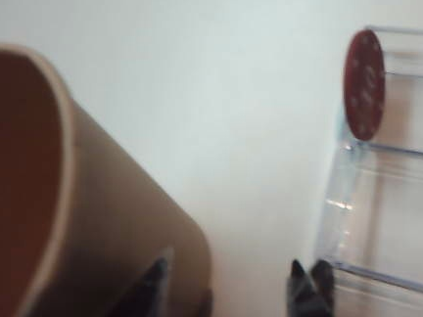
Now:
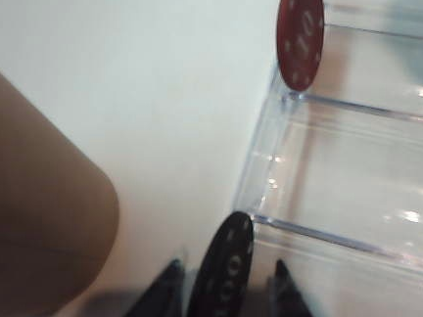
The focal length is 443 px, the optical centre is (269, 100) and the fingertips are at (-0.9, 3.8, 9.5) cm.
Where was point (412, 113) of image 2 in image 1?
out of view
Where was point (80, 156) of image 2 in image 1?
[177, 207]
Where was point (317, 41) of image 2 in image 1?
[380, 91]
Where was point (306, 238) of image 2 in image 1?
[384, 284]
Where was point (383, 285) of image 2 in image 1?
out of view
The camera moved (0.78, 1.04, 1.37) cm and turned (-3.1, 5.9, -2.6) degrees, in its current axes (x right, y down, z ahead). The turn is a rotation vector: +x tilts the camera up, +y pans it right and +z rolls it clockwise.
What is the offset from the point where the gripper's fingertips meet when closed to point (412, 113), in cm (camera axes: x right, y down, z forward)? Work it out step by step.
In image 1: out of view, so can't triangulate
Depth by eye: about 14.9 cm
Right of the camera = (x - centre x) * depth / focal length = (412 - 269) * 14.9 / 443 = 4.8 cm
Down from the camera = (y - centre y) * depth / focal length = (113 - 100) * 14.9 / 443 = 0.4 cm
Offset = (right, down, depth) - fingertips = (4.8, 0.4, 14.9) - (-0.9, 3.8, 9.5) = (5.7, -3.4, 5.4) cm
Would closing now pinch that exact spot? no
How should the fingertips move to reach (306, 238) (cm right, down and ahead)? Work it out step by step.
In image 1: (384, 284)
Lens distortion: small
Without the rotation = (384, 284) rotated by (3.1, -5.9, 2.6) degrees = (327, 257)
Disparity in x = 327 - 306 = 21 px
Pixels from centre = 327 - 269 = 58 px
Depth = (focal length * move right - pixels from centre * move ahead) / disparity = (443 * 0.78 - 58 * 1.37) / 21 = (345.54 - 79.46) / 21 = 266.08 / 21 = 12.7 cm
Right of the camera = (x - centre x) * depth / focal length = (306 - 269) * 12.7 / 443 = 1.1 cm
Down from the camera = (y - centre y) * depth / focal length = (238 - 100) * 12.7 / 443 = 4.0 cm
Offset = (right, down, depth) - fingertips = (1.1, 4.0, 12.7) - (-0.9, 3.8, 9.5) = (2.0, 0.2, 3.2) cm
Would closing now pinch that exact spot? no
